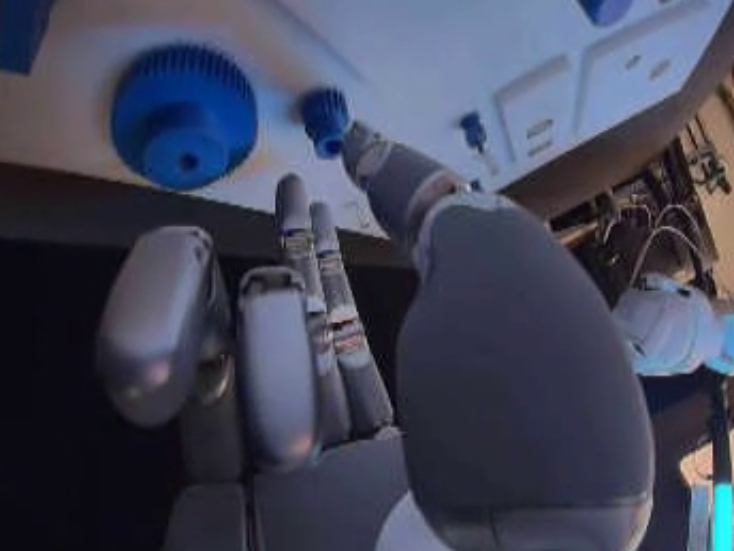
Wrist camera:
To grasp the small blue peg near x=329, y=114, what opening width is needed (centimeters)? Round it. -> I'd put it at 2 cm.
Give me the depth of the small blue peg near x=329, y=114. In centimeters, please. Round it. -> Its depth is about 12 cm.
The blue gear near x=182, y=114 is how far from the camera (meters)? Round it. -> I'd estimate 0.08 m.
